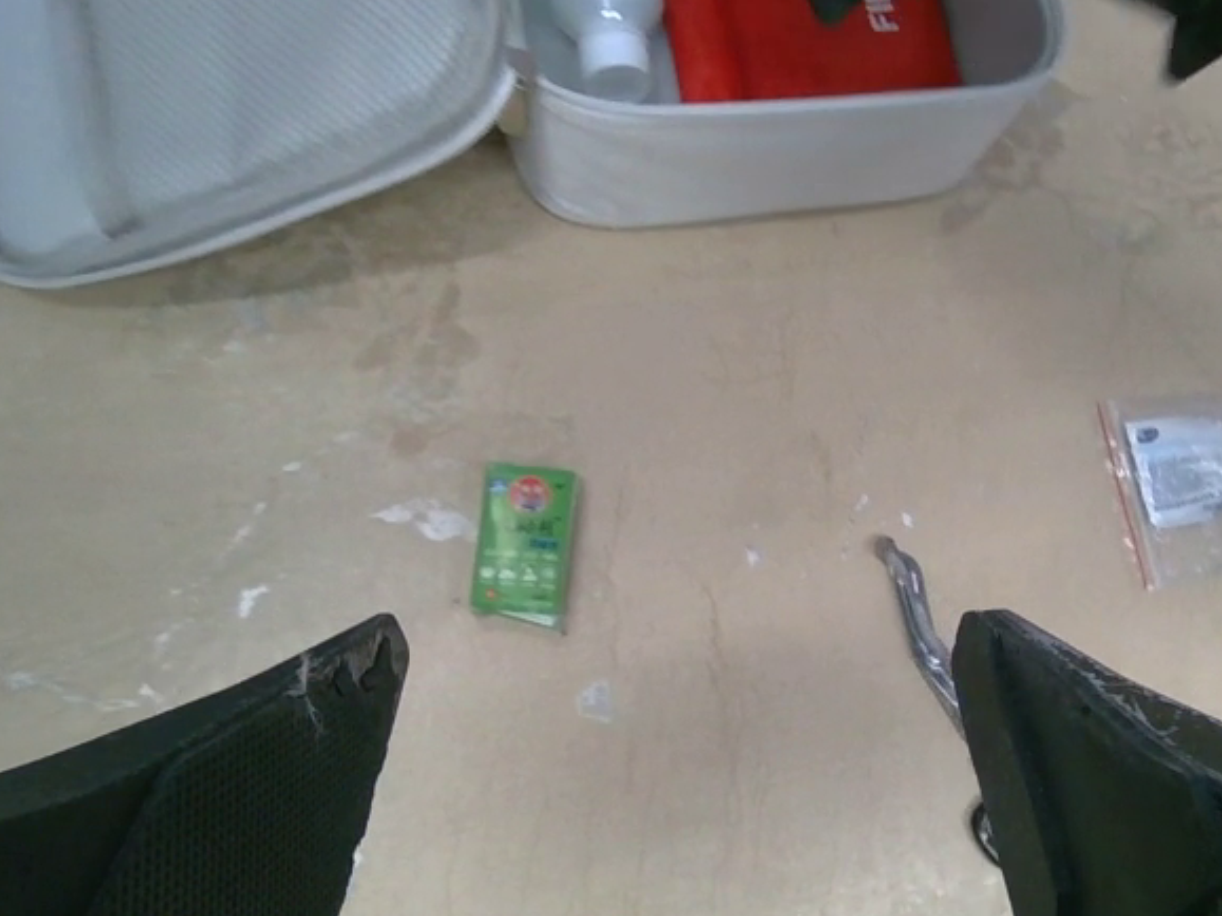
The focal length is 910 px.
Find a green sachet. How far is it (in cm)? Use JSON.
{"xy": [516, 585], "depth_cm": 33.5}
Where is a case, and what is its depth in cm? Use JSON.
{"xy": [180, 102], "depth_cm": 31.6}
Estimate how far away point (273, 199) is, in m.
0.31
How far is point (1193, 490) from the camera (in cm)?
42.5
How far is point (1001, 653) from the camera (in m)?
0.14
